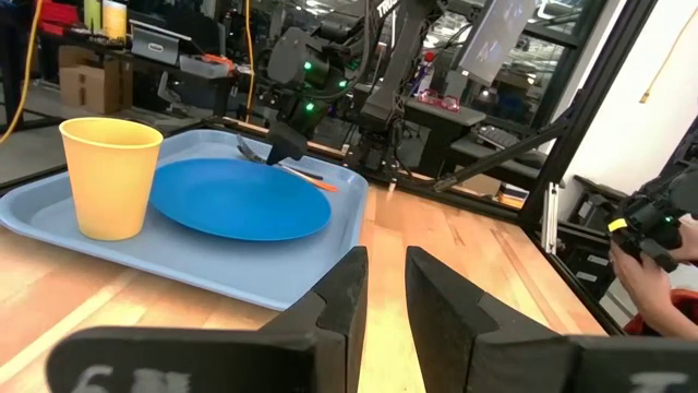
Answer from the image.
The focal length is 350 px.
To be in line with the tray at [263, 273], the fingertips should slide 11 centimetres left.
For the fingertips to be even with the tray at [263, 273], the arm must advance 24 centimetres.
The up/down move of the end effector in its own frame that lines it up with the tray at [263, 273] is 15 centimetres down.
